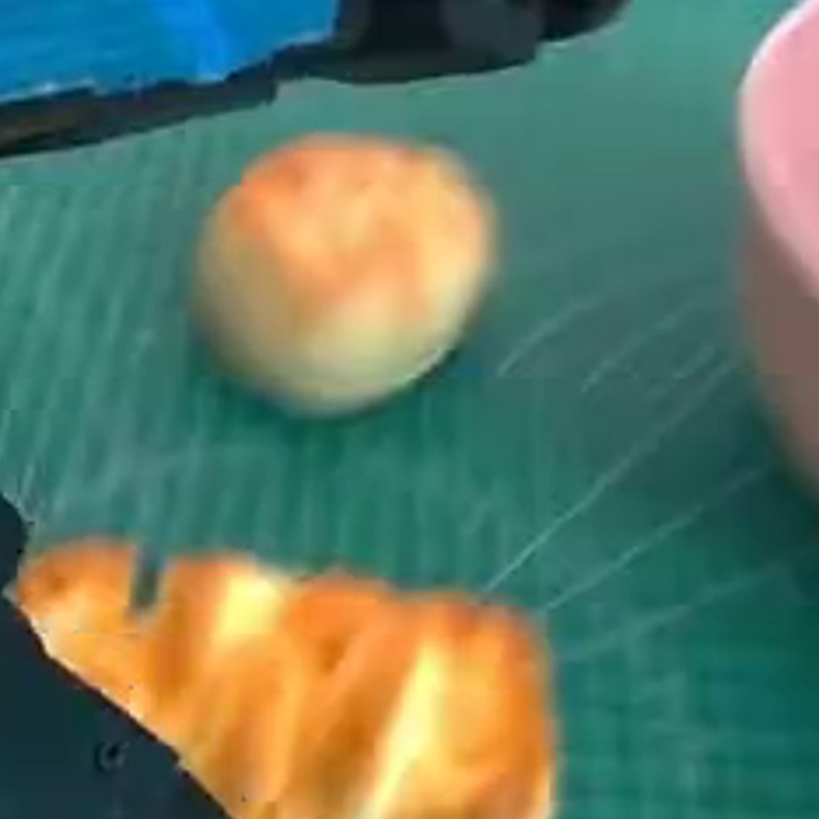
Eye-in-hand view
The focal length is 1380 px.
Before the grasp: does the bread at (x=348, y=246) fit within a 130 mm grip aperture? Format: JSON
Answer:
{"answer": true}
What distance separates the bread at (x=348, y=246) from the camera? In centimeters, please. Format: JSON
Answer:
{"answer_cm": 32.7}
